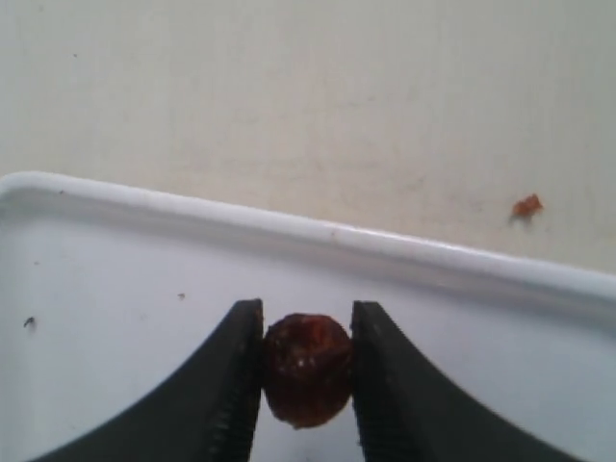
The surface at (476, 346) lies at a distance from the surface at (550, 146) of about 6.8 cm.
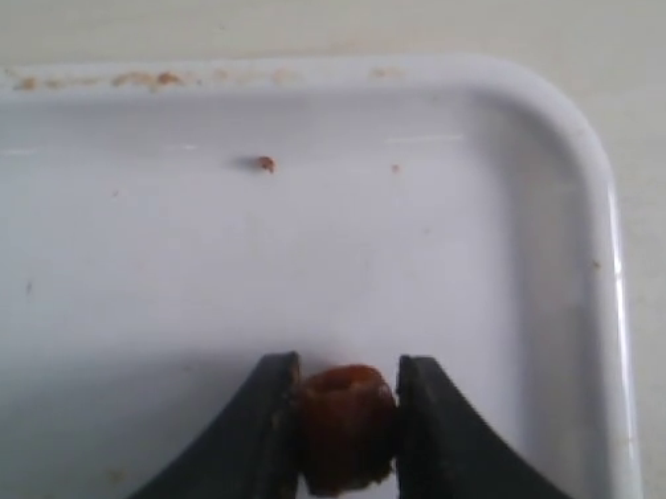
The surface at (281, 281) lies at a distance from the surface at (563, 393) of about 6.2 cm.
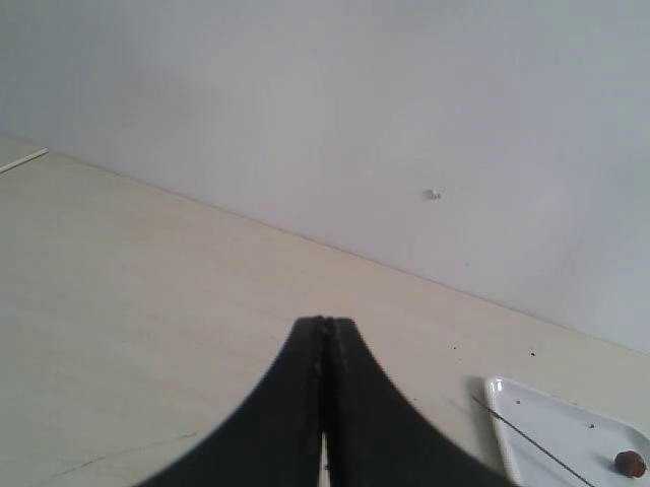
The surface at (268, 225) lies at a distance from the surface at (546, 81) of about 40.2 cm.
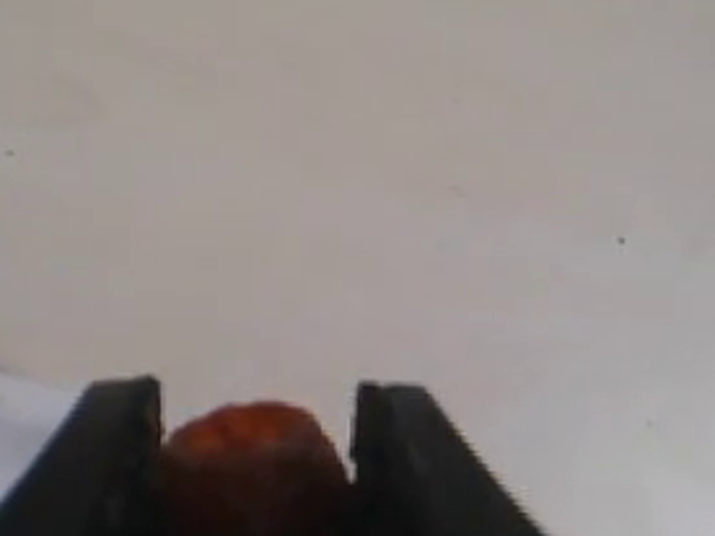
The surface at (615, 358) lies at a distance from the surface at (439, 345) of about 4.6 cm.
